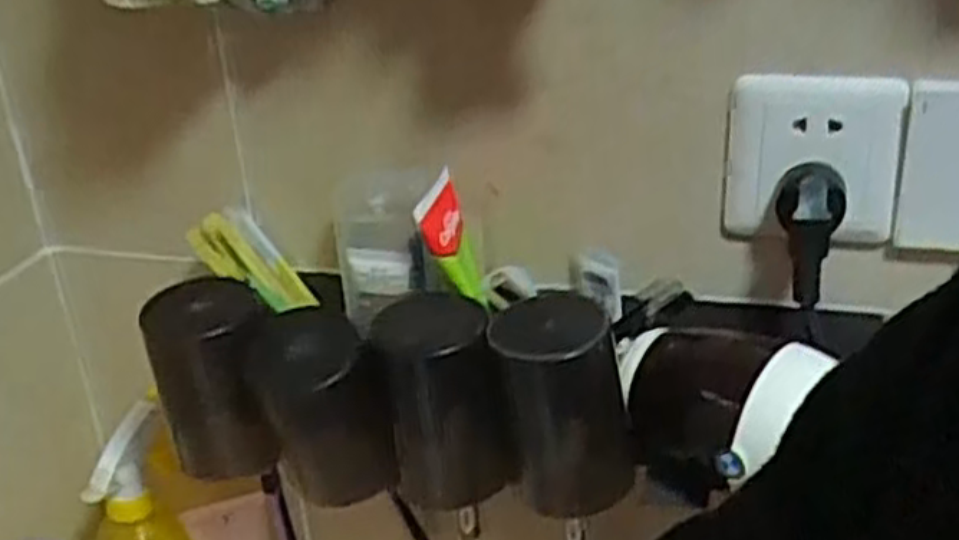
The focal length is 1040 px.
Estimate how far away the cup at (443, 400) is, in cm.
56.0
